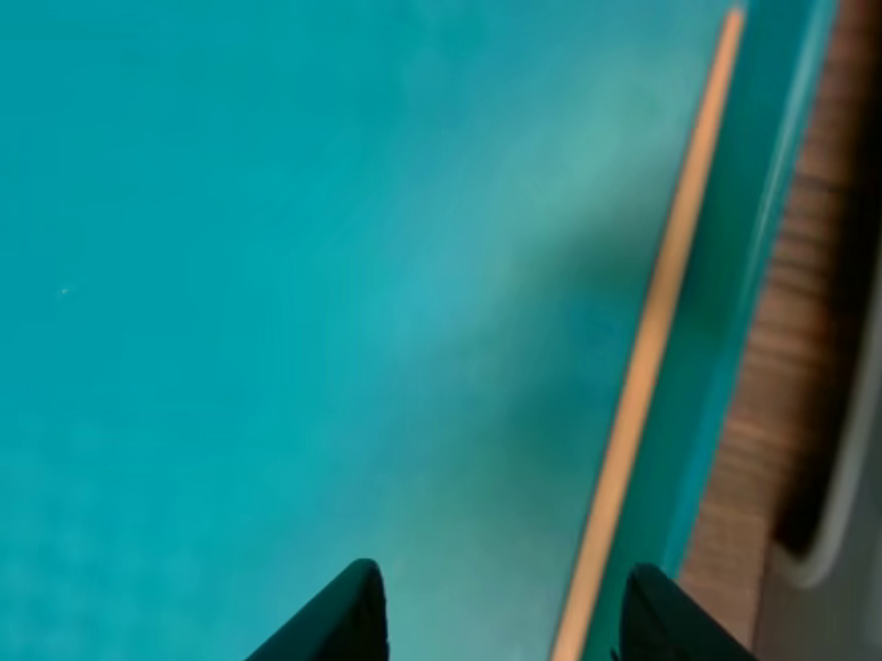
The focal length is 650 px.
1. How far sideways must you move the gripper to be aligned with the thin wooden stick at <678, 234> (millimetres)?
right: 42
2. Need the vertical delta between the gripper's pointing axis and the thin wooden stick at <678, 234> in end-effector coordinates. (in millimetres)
up: 33
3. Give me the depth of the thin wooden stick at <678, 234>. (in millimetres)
156
